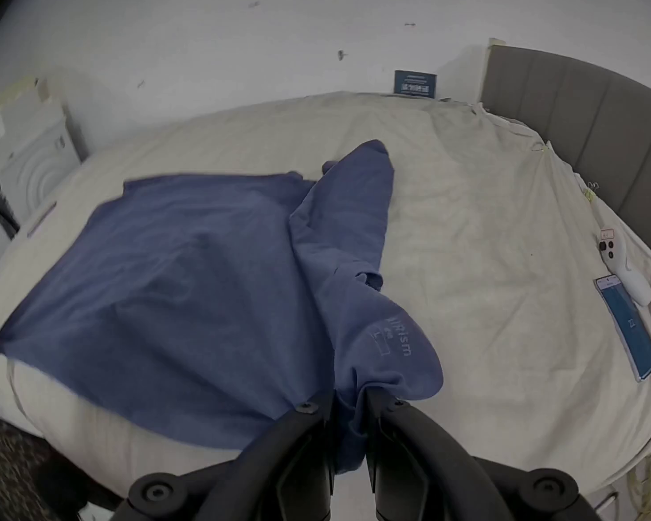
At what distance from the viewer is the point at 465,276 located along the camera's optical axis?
23.0 centimetres

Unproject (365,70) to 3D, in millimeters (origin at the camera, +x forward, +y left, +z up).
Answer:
(861, -142, 799)

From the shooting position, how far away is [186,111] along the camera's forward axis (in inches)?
39.20

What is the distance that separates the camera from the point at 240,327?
0.204 meters

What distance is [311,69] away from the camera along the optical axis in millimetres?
873

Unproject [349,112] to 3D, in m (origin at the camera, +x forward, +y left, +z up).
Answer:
(0.621, -0.057, 0.410)

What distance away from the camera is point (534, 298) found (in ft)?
0.656

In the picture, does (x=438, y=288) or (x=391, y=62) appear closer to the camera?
(x=438, y=288)

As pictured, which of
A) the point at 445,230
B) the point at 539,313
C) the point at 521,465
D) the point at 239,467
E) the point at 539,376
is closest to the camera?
the point at 239,467

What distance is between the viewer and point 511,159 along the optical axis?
38.7 centimetres

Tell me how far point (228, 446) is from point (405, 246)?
0.253 meters

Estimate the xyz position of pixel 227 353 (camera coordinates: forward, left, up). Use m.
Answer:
(0.190, 0.083, -0.074)

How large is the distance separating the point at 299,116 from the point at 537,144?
2.046ft

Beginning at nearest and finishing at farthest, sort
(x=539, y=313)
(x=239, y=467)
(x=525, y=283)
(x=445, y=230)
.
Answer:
(x=239, y=467) < (x=539, y=313) < (x=525, y=283) < (x=445, y=230)

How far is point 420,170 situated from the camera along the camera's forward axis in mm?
366

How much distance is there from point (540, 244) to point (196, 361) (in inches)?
15.97

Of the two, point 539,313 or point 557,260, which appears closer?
point 539,313

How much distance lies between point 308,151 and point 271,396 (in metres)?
0.402

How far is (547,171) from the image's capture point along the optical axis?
1.144 feet

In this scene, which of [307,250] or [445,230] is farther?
[445,230]

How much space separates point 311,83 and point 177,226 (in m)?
0.944

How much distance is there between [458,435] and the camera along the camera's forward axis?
13.8 cm

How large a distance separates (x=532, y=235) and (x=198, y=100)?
1.343 metres
